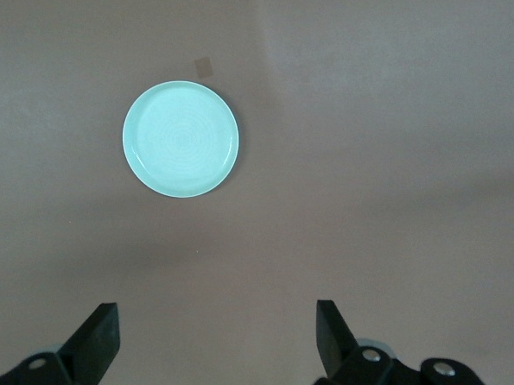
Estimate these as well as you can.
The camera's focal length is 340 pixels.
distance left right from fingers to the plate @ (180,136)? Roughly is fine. Relative to the jaws, the side-to-side position of the plate @ (180,136) is 0.09 m to the left.
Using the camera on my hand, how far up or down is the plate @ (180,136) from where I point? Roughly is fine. In the end effector frame, the vertical misalignment between the approach axis and the plate @ (180,136) is 0.10 m up.
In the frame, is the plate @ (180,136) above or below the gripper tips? In the frame, the plate @ (180,136) is above the gripper tips.
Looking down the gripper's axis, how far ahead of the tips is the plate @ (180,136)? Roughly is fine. Looking down the gripper's axis, the fingertips are behind the plate @ (180,136) by 0.39 m.
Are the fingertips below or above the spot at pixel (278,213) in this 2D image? In the 2D image, the fingertips are below the spot at pixel (278,213).
